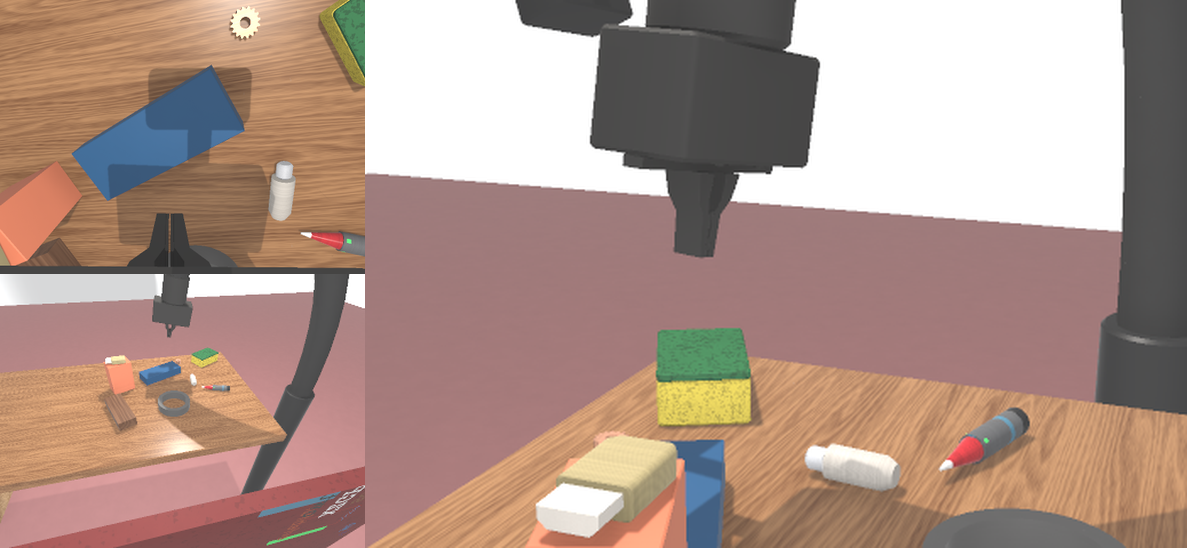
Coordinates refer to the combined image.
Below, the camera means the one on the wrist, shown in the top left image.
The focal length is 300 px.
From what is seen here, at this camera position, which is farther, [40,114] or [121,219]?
[121,219]

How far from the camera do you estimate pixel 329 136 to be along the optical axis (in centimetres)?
26.0

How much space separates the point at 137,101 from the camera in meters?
0.272

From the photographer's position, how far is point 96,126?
28.5cm

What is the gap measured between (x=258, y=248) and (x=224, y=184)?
0.274 feet

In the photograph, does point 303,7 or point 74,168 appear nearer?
point 303,7

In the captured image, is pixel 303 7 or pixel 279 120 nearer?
pixel 303 7

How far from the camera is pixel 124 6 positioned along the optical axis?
0.809 ft

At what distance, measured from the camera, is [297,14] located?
233 mm

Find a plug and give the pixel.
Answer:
(281,191)

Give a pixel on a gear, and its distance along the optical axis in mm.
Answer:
[252,22], 226 mm

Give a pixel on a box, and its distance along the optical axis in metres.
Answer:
(19, 215), 0.234 metres

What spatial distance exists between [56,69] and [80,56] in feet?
0.090

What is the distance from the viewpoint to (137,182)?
268 millimetres

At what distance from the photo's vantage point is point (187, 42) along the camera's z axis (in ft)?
0.819

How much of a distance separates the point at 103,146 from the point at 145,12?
0.380 ft

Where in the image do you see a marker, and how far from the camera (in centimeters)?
(362,246), 27.2 centimeters

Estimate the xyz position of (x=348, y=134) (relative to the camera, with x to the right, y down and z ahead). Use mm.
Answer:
(142, -2, 257)

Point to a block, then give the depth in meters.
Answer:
(161, 135), 0.249 meters

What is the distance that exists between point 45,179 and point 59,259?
10.9 centimetres

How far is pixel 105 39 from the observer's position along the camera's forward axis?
257 mm

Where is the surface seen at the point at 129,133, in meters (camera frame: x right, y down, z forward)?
(-0.045, -0.003, 0.252)
